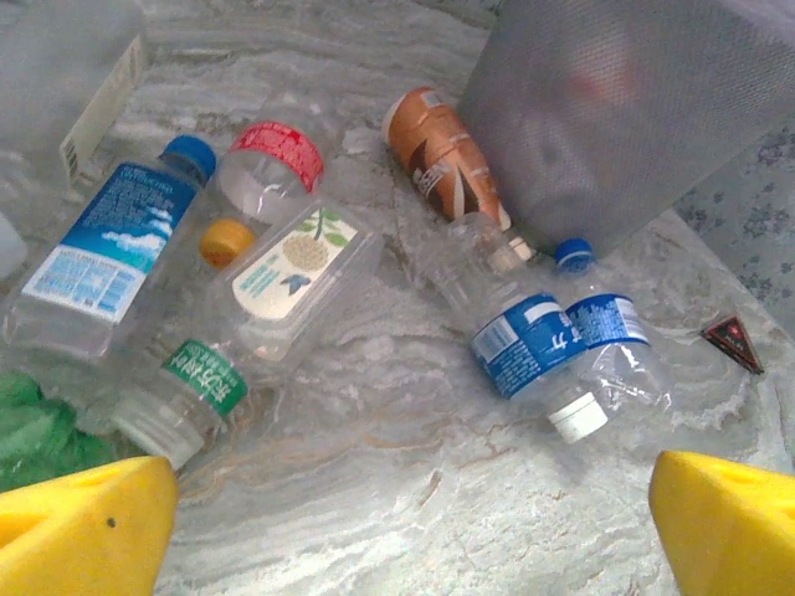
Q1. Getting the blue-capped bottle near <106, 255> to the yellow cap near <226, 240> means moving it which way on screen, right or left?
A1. right

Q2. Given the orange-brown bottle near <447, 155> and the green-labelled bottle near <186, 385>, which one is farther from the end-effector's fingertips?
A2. the orange-brown bottle

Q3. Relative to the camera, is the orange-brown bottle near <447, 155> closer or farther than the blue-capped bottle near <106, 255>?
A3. farther

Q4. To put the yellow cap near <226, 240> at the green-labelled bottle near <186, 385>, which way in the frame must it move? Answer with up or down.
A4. down

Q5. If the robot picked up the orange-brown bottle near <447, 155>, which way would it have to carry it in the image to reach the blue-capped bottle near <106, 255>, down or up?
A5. down

